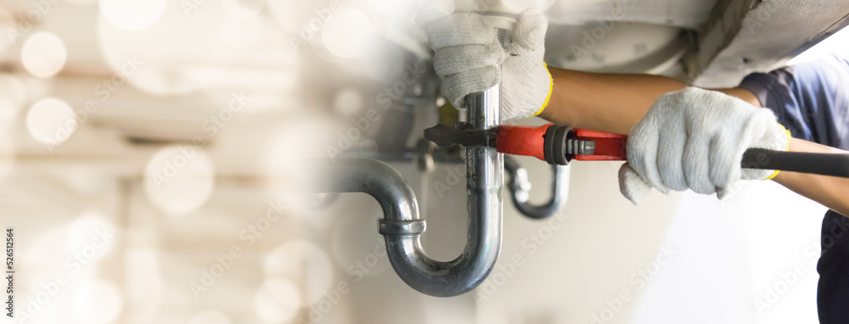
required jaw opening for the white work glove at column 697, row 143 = 95 mm
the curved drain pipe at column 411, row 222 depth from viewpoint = 644 mm
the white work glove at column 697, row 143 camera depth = 476 mm
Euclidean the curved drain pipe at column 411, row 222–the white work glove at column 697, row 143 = 302 mm
